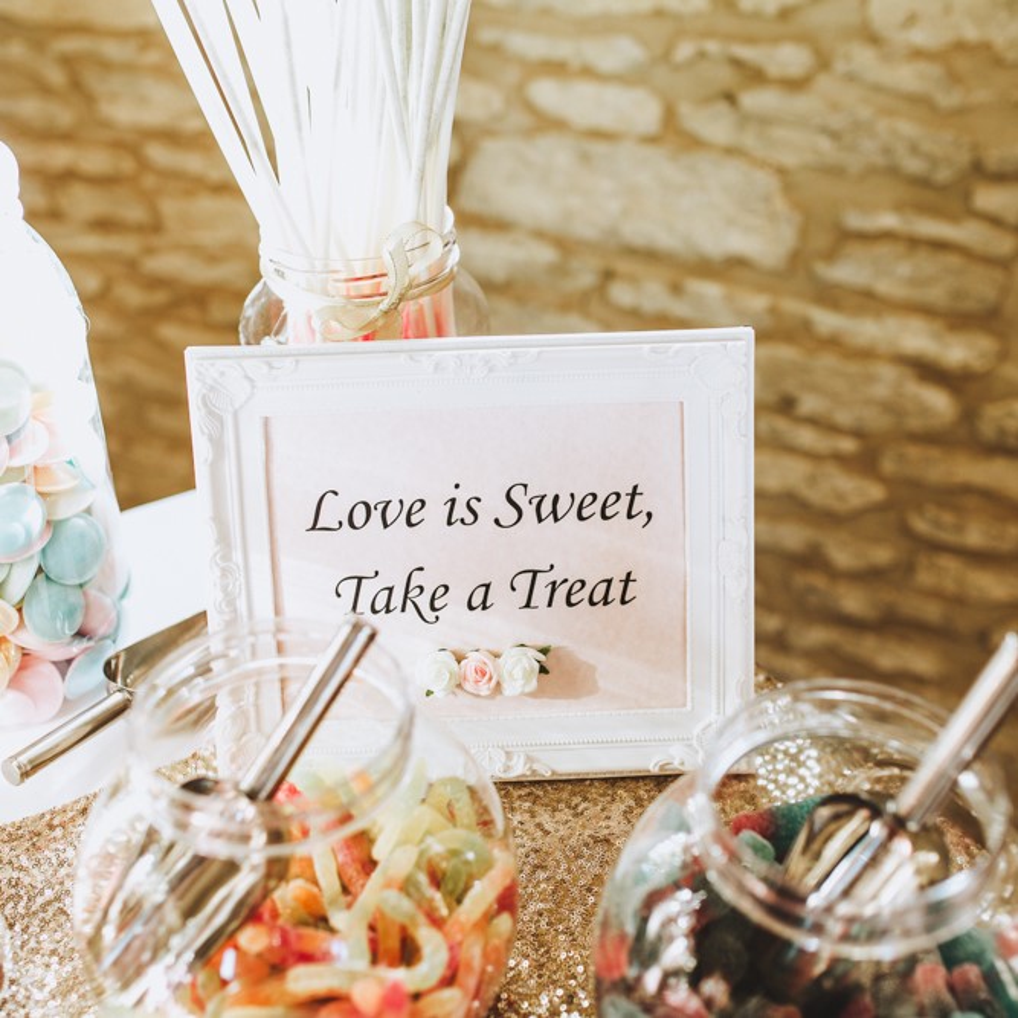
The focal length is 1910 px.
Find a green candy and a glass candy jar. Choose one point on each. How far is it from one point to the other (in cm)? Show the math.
Green candy: at (54, 609), depth: about 85.5 cm
Glass candy jar: at (368, 293), depth: about 82.5 cm
Gap across the image: about 19.9 cm
Depth gap = 85.5 - 82.5 = 3.0 cm
Straight-line distance = sqrt(gap across the image^2 + depth gap^2) = sqrt(19.9^2 + 3.0^2) = 20.1 cm
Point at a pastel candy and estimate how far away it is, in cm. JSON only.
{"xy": [51, 644], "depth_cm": 86.6}
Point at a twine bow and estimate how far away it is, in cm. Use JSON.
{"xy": [399, 283], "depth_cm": 81.0}
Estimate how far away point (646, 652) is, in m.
0.82
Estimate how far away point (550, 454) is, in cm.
80.6
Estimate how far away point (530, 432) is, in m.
0.80
